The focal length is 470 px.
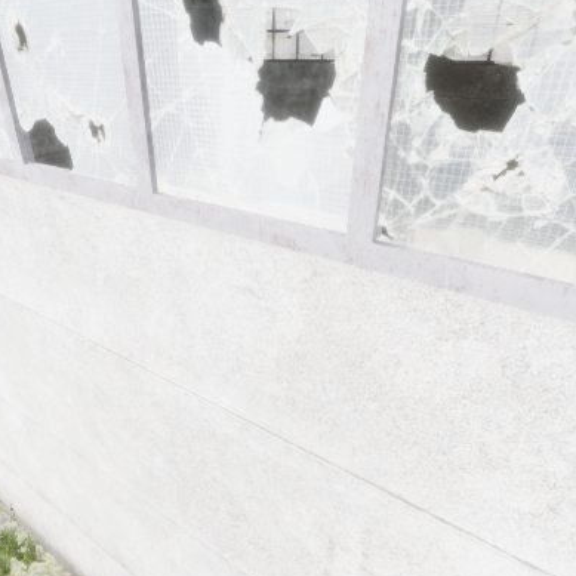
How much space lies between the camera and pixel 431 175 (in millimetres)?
17700

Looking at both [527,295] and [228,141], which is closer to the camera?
[527,295]

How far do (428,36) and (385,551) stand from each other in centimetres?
1726

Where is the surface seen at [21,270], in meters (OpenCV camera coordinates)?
(-1.84, -0.12, 3.12)

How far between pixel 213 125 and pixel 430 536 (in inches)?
820

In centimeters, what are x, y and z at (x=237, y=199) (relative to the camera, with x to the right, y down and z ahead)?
(-210, -353, 1913)

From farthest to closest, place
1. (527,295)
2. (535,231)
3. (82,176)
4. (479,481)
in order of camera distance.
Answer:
(535,231) > (82,176) > (479,481) > (527,295)

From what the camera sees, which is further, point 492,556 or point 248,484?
point 248,484

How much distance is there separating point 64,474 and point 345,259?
3827 mm

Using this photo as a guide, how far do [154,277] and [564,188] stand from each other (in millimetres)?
16511

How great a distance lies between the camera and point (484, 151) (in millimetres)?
16539

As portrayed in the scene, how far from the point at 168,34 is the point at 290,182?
23.4 feet

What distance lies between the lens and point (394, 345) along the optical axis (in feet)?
5.70

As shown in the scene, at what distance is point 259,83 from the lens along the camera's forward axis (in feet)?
65.5

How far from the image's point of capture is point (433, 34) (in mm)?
16105

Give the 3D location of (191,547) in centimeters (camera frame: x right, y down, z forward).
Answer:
(-70, 187, 327)

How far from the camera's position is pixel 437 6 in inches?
621

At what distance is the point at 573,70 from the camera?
47.9 ft

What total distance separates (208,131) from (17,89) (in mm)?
18935

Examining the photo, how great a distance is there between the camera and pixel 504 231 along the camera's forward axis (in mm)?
14786

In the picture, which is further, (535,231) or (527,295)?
(535,231)

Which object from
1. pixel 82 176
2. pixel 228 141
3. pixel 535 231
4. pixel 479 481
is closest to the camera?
pixel 479 481

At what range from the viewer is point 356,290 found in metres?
1.74
